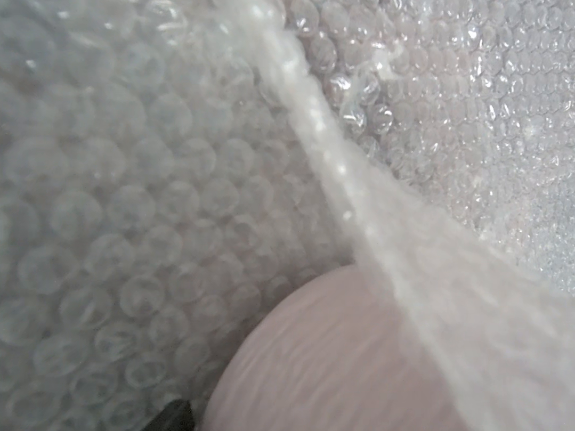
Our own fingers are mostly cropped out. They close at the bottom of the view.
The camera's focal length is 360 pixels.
In the gripper's forward direction, the gap from the tips to the bubble wrap at pixel column 83, row 212 measures 1 cm.
The bubble wrap at pixel column 83, row 212 is positioned to the gripper's left.
